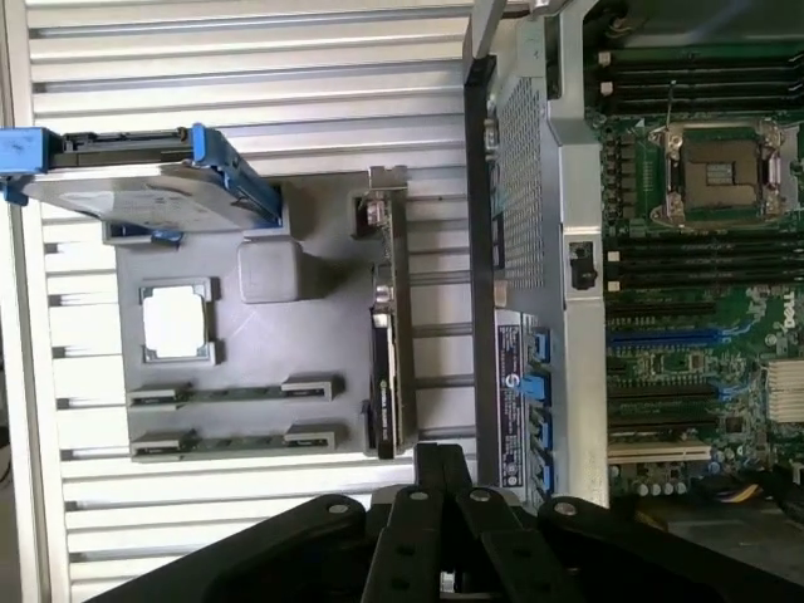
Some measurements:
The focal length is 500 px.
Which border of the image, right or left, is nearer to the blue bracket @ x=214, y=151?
Left.

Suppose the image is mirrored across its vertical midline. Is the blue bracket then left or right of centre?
Right.

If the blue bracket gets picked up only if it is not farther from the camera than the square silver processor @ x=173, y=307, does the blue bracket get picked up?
Yes.

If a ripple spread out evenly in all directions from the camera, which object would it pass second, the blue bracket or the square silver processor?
The square silver processor.

